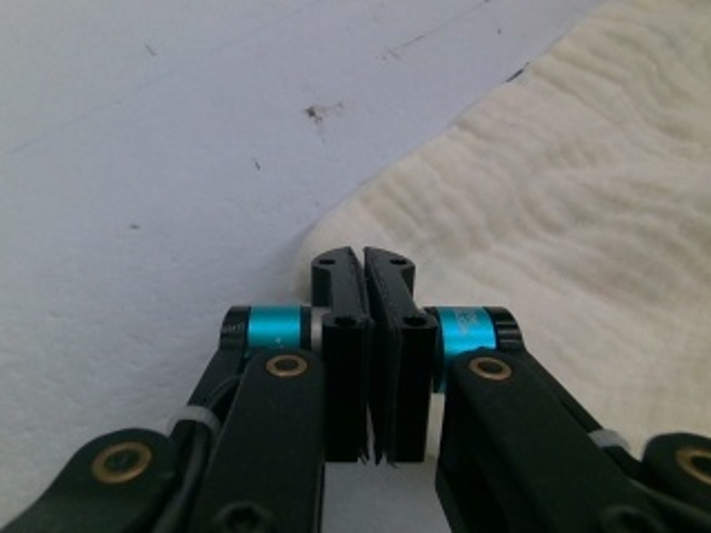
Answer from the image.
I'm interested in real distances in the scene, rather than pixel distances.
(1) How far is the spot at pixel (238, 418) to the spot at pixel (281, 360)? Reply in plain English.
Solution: My estimate is 1.4 centimeters.
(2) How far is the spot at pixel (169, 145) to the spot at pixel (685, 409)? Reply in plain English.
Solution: My estimate is 14.6 centimeters.
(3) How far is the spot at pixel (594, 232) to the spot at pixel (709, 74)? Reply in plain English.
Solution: My estimate is 11.1 centimeters.
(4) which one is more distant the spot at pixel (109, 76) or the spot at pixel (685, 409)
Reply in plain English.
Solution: The spot at pixel (109, 76) is the more distant one.
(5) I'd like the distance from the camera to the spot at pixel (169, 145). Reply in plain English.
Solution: 13.6 centimeters or so.
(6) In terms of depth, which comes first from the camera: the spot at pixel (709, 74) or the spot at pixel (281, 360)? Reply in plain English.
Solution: The spot at pixel (281, 360) is the nearer one.
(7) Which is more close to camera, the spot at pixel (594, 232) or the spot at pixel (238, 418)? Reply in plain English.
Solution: That's the spot at pixel (238, 418).
